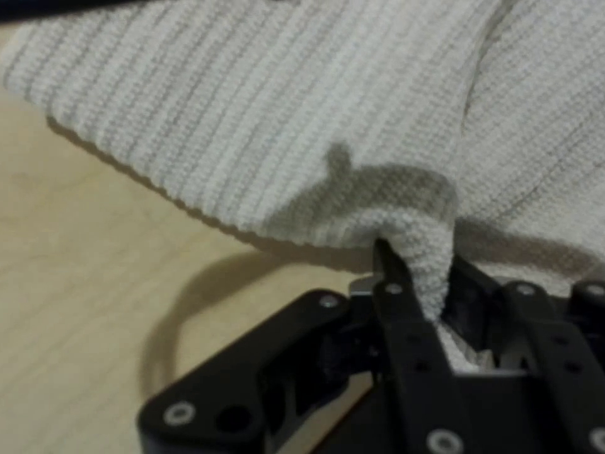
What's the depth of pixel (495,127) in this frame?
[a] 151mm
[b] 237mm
[a] 151mm
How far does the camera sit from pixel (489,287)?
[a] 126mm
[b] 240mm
[a] 126mm
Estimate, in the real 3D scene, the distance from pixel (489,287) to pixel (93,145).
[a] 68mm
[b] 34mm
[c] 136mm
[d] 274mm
[c] 136mm
